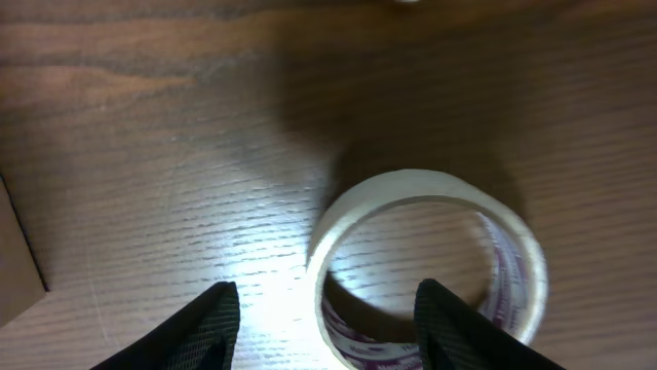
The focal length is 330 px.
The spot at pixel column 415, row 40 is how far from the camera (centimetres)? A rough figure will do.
Approximately 12 centimetres.

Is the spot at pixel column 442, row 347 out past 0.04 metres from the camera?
yes

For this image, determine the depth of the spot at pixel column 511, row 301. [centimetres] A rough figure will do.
Close to 13 centimetres.

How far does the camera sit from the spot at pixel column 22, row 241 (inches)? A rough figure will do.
The spot at pixel column 22, row 241 sits about 5 inches away.

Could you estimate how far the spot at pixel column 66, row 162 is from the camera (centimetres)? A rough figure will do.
Around 13 centimetres.

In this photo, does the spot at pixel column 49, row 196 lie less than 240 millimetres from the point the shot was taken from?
yes

